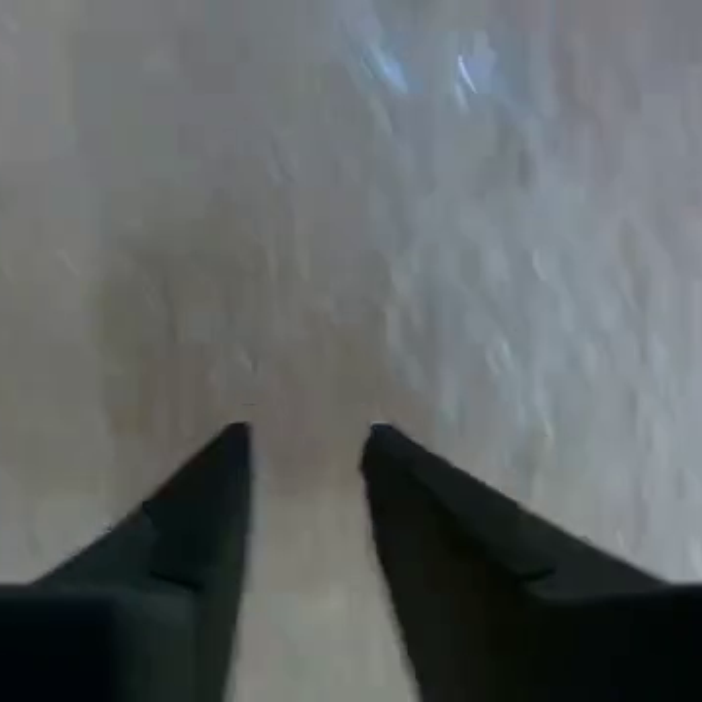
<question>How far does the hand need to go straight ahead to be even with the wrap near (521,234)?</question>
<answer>1.1 cm</answer>
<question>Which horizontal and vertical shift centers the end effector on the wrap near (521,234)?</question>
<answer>3.2 cm right and 3.7 cm up</answer>
